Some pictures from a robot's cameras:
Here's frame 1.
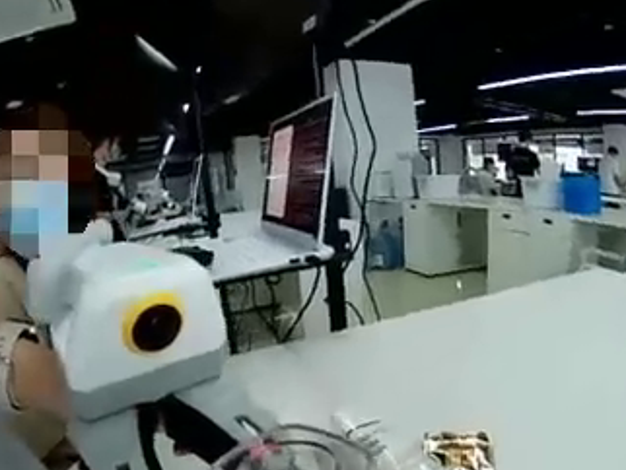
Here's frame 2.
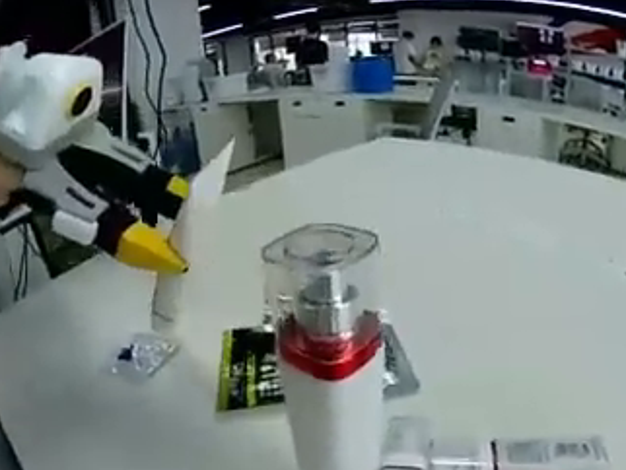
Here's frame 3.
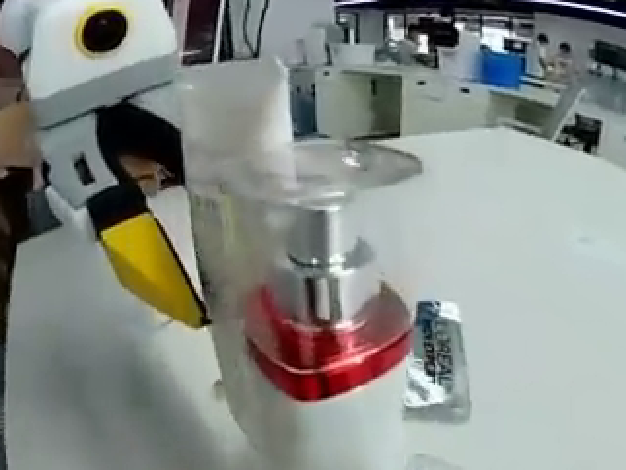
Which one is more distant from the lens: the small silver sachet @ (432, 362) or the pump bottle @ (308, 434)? the small silver sachet
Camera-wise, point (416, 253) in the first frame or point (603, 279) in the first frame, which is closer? point (603, 279) in the first frame
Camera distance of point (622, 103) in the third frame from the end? 445 cm
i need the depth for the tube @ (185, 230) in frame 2 27 cm
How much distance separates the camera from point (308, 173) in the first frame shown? 67 cm
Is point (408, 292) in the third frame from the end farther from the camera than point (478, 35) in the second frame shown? nope
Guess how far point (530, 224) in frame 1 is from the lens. 255 cm
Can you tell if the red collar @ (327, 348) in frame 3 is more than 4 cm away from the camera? yep
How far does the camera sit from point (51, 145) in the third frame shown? 16 cm
